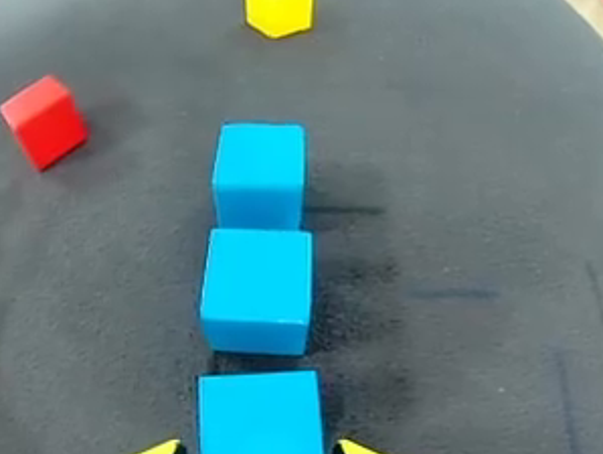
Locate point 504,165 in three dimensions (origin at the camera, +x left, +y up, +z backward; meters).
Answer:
(-0.096, 0.032, -0.186)

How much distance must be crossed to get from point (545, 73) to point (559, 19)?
144 millimetres

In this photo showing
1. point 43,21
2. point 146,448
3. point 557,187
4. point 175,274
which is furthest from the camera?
point 43,21

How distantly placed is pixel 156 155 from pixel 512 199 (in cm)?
15.8

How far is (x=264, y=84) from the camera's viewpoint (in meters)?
0.212

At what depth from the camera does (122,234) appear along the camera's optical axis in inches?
6.16

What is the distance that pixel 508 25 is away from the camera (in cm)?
28.5

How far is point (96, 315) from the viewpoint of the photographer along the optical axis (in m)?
0.136

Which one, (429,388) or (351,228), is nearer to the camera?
(429,388)

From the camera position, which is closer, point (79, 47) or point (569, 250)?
point (569, 250)

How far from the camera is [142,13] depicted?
268mm

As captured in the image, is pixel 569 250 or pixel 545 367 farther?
pixel 569 250

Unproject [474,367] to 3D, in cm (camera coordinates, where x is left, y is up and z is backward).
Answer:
(-5.9, -4.5, -13.0)

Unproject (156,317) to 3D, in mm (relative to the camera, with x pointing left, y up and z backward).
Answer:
(49, -30, -137)

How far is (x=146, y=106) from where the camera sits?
0.202 m

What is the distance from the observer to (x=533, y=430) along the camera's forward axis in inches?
4.60

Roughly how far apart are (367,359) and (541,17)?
0.356 metres

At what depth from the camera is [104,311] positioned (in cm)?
13.7

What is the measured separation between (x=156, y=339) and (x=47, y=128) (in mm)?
115

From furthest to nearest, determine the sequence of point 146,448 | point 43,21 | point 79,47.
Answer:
point 43,21 → point 79,47 → point 146,448

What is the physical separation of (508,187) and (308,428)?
14.2 centimetres

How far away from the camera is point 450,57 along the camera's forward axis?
0.240 meters
